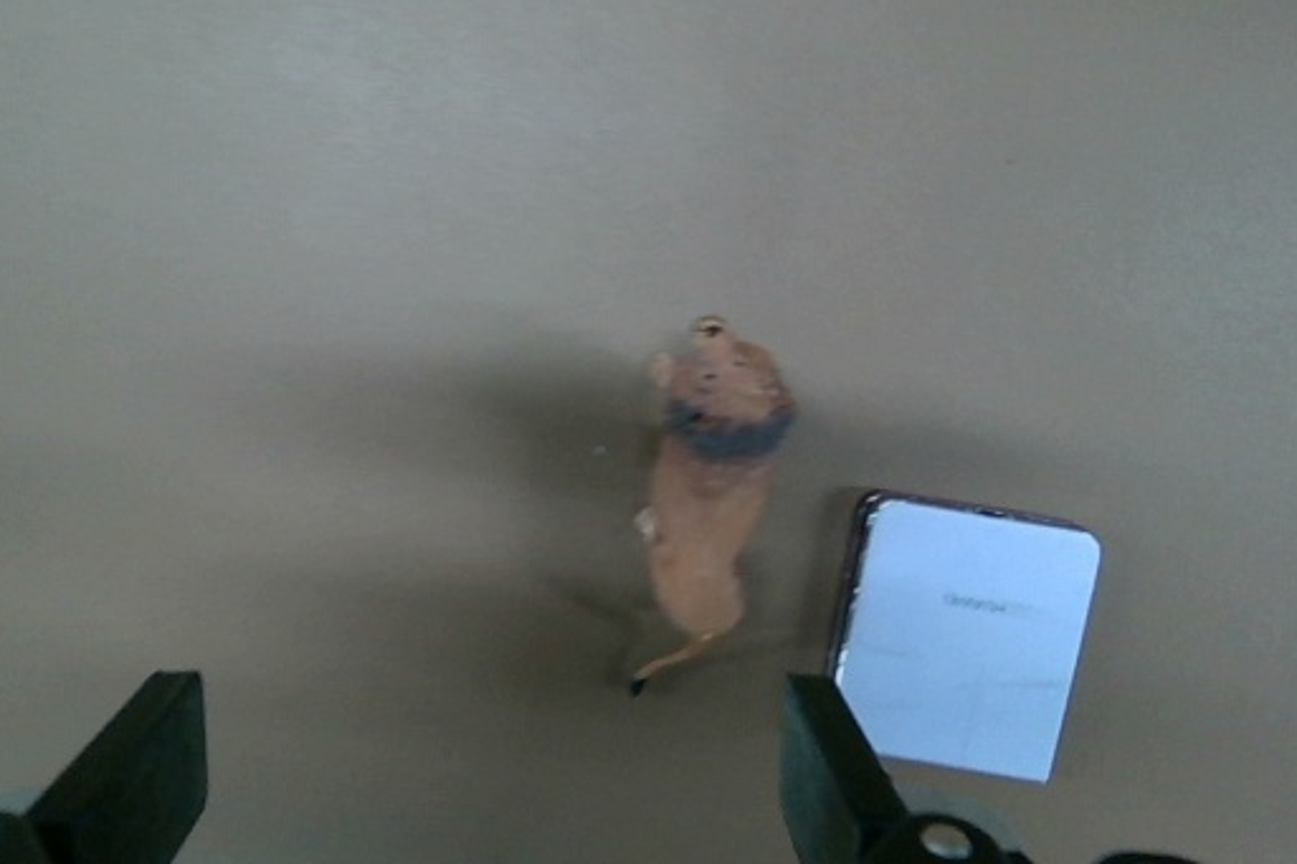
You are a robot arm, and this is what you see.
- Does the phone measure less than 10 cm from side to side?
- Yes.
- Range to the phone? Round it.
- 31 cm.
